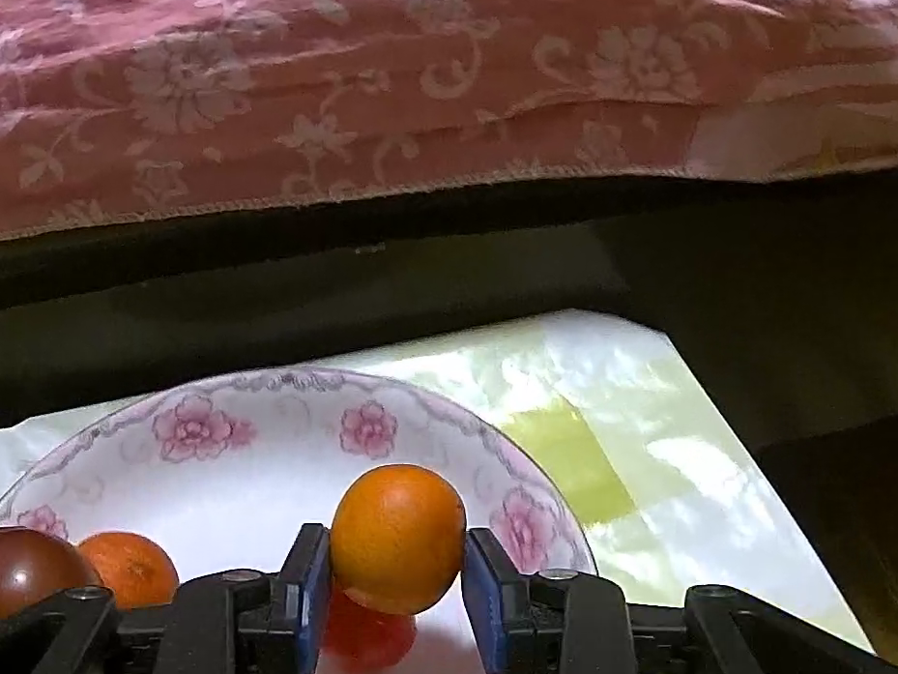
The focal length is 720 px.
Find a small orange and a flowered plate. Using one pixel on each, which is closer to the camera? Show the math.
Small orange: at (396, 529), depth ≈ 13.4 cm
Flowered plate: at (214, 468), depth ≈ 22.7 cm
Compare the depths: 13.4 < 22.7
Closer to the camera: small orange
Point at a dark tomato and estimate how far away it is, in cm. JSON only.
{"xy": [10, 569], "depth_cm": 13.8}
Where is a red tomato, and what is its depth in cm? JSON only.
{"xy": [364, 638], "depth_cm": 16.9}
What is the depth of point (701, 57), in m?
0.232
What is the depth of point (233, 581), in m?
0.101
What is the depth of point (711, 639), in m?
0.076
